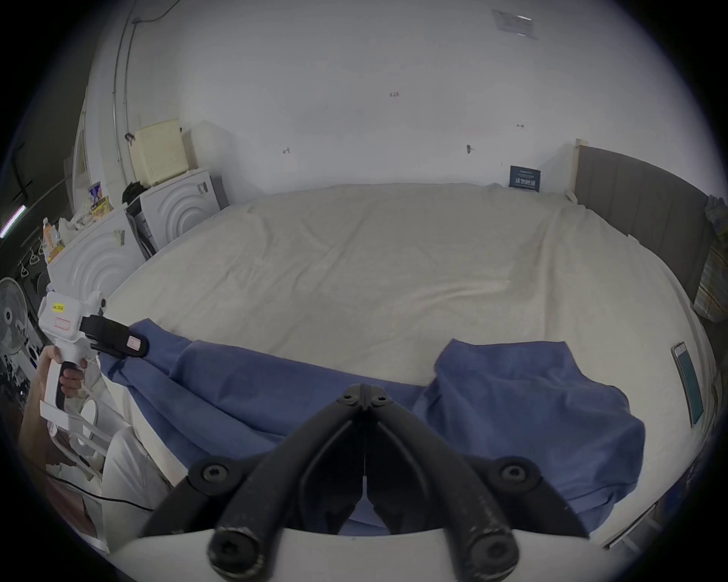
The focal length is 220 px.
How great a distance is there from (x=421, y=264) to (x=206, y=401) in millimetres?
352

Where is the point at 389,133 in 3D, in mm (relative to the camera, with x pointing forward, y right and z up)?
(862, 125, 765)

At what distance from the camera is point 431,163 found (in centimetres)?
90.2

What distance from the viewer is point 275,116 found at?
90.1 cm

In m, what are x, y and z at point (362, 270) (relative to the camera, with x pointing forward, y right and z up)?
(0.342, -0.003, 0.033)

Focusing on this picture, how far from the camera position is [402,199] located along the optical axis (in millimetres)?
651

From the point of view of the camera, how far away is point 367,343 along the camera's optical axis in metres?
0.233

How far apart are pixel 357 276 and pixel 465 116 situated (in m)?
1.000

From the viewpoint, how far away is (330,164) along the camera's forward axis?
103.0 centimetres

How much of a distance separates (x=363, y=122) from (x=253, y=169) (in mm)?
774

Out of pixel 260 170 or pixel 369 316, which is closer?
pixel 369 316

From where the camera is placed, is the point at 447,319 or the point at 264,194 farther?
the point at 264,194

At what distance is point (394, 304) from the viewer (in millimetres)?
274

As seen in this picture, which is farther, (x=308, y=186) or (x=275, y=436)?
(x=308, y=186)

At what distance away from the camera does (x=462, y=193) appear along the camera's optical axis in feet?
2.249

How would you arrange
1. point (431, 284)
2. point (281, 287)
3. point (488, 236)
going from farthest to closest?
point (488, 236)
point (281, 287)
point (431, 284)

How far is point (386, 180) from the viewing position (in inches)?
40.01

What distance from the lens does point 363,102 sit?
0.785 metres

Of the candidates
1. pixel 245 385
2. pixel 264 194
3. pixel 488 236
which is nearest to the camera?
pixel 245 385

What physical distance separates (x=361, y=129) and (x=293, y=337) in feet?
3.512

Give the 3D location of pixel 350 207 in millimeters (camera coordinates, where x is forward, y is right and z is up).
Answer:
(631, -41, 260)

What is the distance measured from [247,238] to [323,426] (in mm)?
606

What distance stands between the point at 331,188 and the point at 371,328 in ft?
3.001
